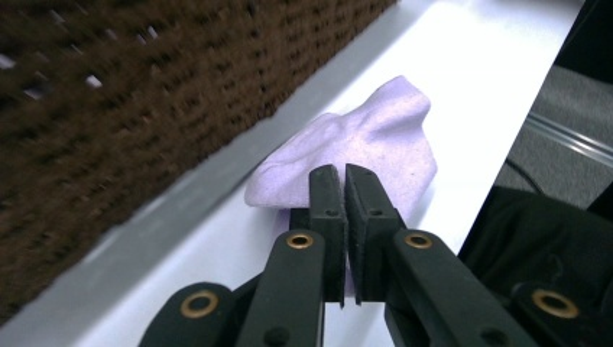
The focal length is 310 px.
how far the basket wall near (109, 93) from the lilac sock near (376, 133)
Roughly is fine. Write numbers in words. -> one hundred eight millimetres
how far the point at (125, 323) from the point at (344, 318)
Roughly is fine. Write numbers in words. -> ninety-four millimetres
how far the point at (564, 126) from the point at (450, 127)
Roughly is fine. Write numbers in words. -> one thousand three hundred sixty millimetres
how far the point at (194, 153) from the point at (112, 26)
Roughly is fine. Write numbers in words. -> seventy-four millimetres
